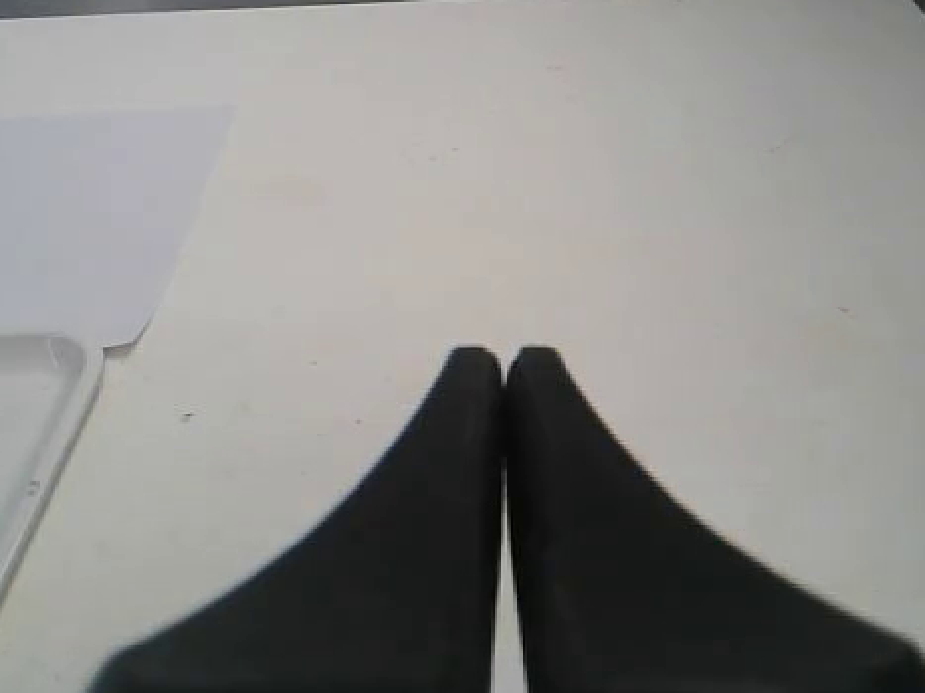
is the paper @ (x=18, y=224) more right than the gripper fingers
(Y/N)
N.
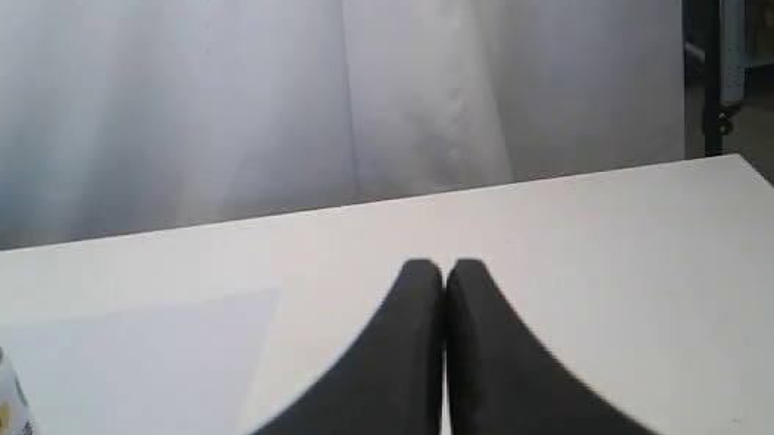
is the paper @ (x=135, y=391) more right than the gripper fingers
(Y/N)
N.
